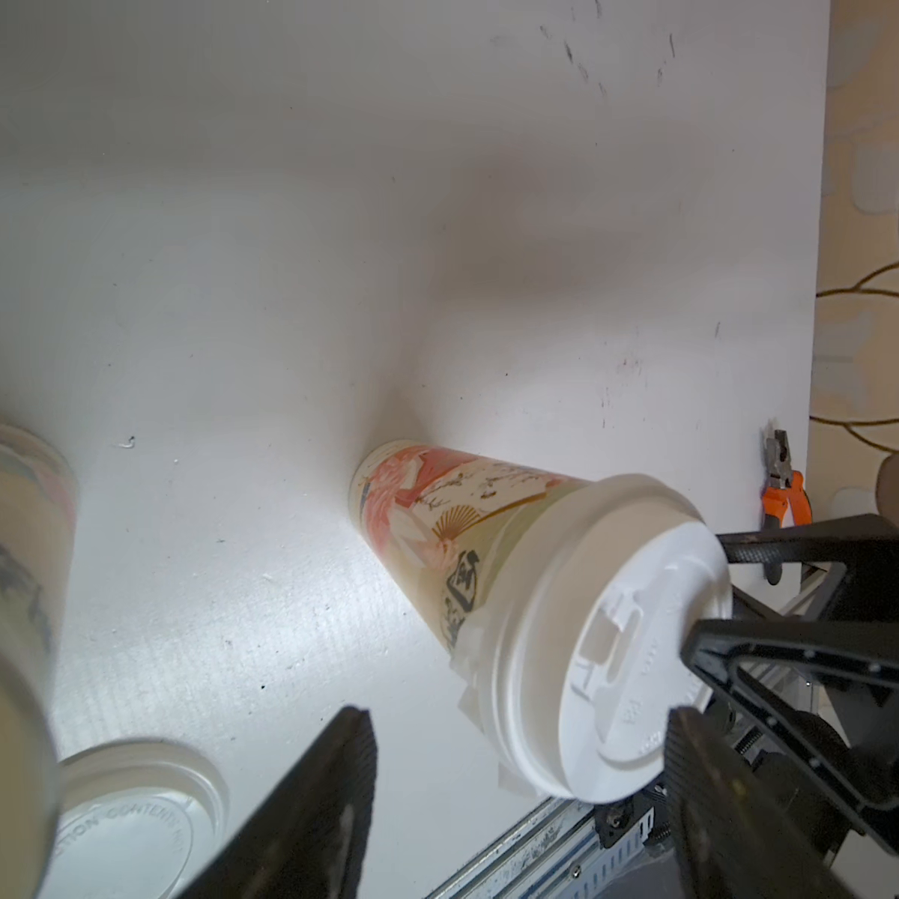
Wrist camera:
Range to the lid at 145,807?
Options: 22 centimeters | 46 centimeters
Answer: 22 centimeters
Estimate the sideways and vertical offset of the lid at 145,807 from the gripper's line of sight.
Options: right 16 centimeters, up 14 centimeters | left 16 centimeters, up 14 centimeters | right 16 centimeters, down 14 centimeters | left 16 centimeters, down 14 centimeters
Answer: left 16 centimeters, down 14 centimeters
